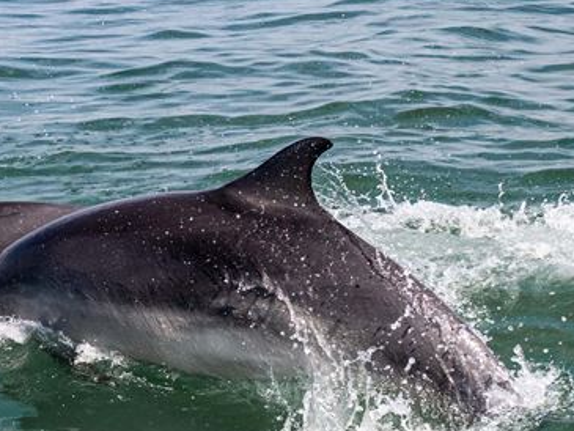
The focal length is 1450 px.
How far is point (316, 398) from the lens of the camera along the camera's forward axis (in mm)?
5882

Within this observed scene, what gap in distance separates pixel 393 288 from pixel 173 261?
3.10 ft

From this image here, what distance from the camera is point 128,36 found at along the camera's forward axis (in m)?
14.6

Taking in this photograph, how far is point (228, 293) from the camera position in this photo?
6.00 meters

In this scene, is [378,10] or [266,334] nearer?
[266,334]

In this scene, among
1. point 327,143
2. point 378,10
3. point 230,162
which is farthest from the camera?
point 378,10

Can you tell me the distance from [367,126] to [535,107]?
1.47 meters

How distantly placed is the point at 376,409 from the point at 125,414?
3.55 feet

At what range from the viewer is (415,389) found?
18.9 feet

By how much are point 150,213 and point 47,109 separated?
560 centimetres

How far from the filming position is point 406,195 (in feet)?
30.5

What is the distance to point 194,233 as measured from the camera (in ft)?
20.0

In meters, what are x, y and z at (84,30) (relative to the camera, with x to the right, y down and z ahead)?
(-2.12, -1.93, 15.01)

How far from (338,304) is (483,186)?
3.81 m

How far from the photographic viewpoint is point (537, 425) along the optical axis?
592 centimetres

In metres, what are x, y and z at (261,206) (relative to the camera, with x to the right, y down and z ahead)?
(-0.10, -0.04, 5.99)

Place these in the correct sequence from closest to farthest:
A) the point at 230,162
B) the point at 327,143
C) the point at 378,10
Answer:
the point at 327,143, the point at 230,162, the point at 378,10

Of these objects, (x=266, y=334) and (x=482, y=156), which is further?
(x=482, y=156)

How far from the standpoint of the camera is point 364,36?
1418 centimetres

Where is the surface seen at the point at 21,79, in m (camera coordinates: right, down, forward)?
(-2.39, -1.22, 12.89)

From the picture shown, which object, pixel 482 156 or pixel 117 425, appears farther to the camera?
pixel 482 156

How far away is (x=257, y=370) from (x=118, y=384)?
0.68 metres

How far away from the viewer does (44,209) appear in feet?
24.1
